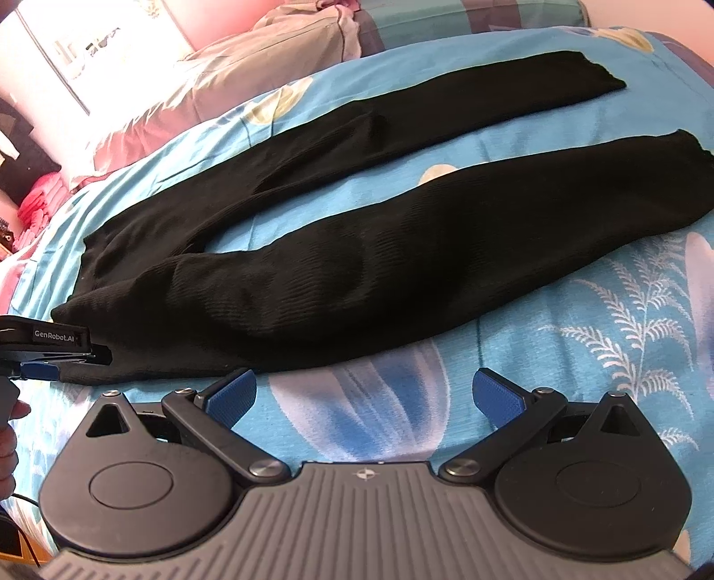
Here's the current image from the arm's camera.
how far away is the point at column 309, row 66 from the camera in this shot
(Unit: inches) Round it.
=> 29
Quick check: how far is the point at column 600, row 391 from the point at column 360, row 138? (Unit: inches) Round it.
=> 12
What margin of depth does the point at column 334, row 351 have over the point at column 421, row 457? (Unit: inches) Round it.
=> 2
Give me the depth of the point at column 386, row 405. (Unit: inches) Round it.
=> 7
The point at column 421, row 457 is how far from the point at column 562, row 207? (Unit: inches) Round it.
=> 7
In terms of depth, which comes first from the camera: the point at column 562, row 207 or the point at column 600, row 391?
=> point at column 600, row 391
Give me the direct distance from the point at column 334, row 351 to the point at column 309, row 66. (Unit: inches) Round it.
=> 33
